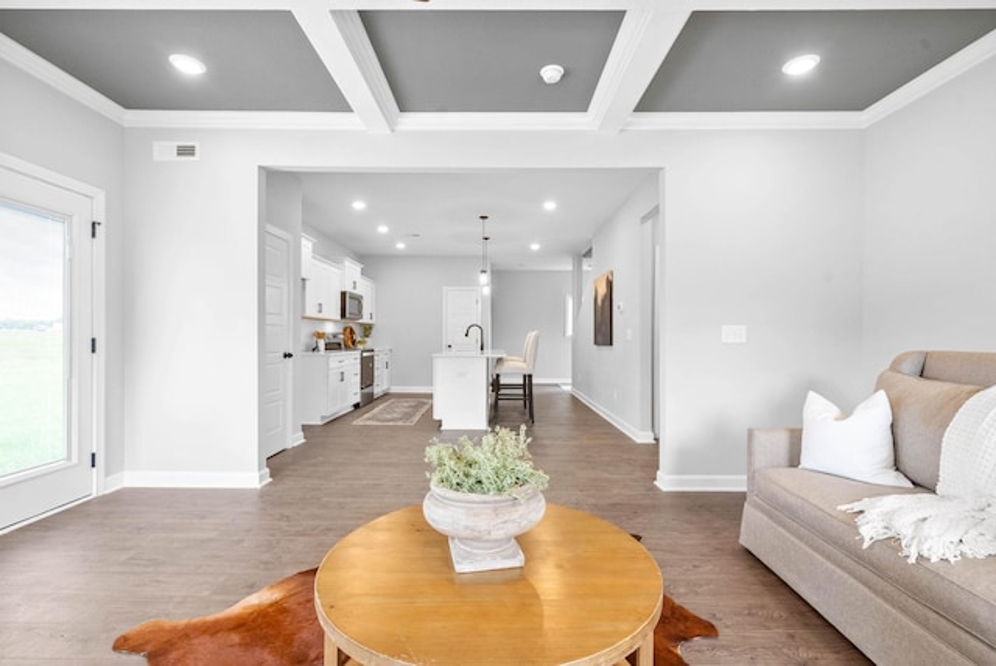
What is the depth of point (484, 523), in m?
1.18
